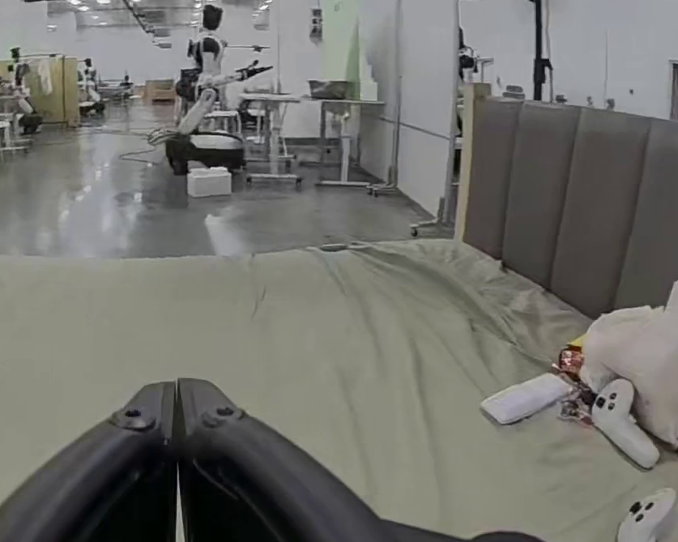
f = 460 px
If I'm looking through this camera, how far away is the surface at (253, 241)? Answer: About 2.539 m
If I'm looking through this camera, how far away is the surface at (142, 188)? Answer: About 3.391 m
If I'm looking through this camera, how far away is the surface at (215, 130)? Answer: About 4.044 m
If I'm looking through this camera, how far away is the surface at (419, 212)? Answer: About 3.181 m
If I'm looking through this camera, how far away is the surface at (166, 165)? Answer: About 4.167 m
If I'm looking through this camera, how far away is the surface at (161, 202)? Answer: About 3.101 m
